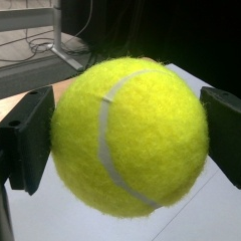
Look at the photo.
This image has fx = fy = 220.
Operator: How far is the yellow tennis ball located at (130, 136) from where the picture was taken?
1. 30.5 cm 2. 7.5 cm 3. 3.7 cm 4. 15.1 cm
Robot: 2
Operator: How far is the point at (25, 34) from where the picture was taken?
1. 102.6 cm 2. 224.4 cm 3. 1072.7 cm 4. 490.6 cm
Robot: 2
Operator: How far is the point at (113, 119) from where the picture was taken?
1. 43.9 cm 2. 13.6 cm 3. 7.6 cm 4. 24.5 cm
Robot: 3
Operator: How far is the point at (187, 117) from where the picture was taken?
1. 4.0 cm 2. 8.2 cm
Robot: 2
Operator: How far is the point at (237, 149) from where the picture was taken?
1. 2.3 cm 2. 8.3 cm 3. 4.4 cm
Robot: 2
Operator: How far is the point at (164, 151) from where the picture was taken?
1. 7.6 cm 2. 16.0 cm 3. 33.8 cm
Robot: 1
